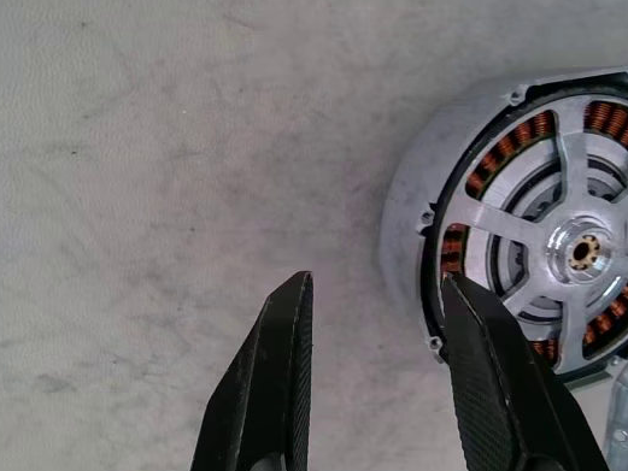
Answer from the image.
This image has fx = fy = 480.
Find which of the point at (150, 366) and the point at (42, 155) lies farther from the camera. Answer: the point at (150, 366)
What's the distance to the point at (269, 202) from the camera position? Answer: Looks like 130 mm.
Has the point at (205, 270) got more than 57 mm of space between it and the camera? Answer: yes
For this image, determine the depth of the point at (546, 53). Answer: It's 136 mm away.
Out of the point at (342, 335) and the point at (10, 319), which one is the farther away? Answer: The point at (342, 335) is the farther one.
